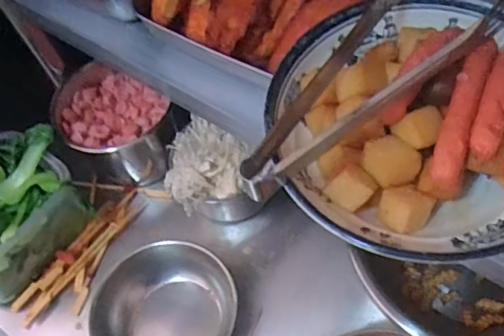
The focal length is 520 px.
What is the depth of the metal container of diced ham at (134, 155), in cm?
69.6
